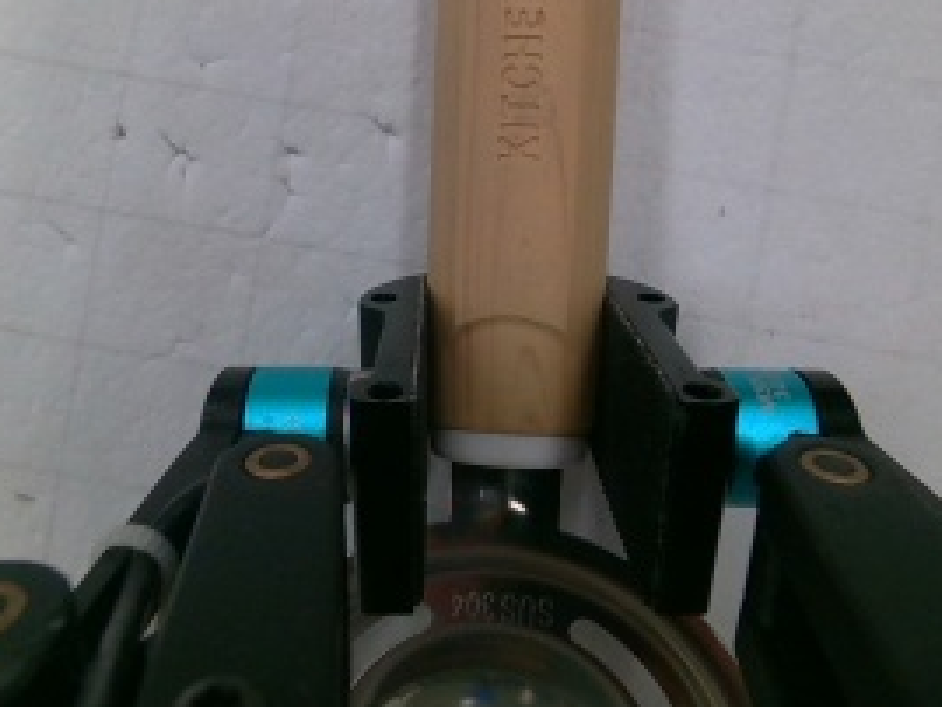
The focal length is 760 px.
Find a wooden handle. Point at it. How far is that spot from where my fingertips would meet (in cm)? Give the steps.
Where the fingertips would meet: at (502, 355), depth: about 11.4 cm
Wooden handle: at (523, 110), depth: about 8.2 cm
Ahead = object depth - fingertip depth = 8.2 - 11.4 = -3.2 cm
Right of the fingertips: about 0.0 cm
Down from the fingertips: about -2.9 cm
Total distance = sqrt(ahead^2 + right^2 + down^2) = sqrt((-3.2)^2 + 0.0^2 + (-2.9)^2) = 4.3 cm
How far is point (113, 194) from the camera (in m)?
0.11
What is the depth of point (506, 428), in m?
0.08
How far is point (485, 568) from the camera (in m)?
0.08
